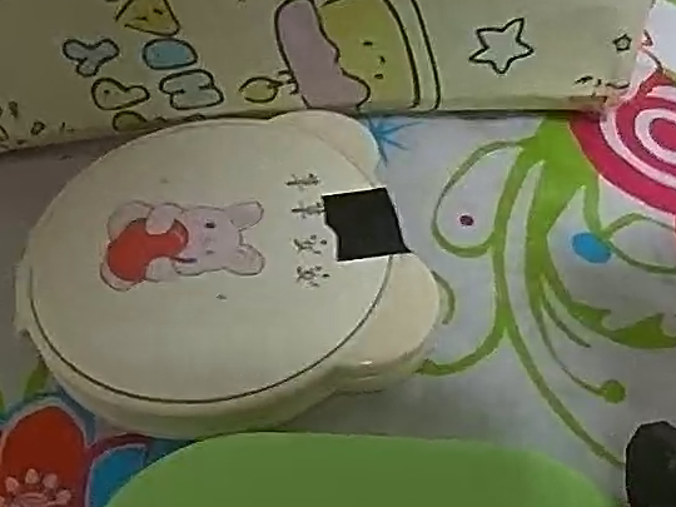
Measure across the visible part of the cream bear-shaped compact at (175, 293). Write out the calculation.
Physical span: about 7.3 cm
Edge pixels: (35, 344), (395, 214)
Apparent span = sqrt((395 - 35)^2 + (344 - 214)^2) = 383 px
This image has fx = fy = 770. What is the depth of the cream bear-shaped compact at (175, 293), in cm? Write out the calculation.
Distance from the camera = focal length * physical span / apparent span = 770 * 7.3 / 383 = 14.7 cm
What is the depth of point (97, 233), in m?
0.14
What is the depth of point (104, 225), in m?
0.15
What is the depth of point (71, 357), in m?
0.13
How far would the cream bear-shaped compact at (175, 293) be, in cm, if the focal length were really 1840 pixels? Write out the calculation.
Distance from the camera = focal length * physical span / apparent span = 1840 * 7.3 / 383 = 35.1 cm
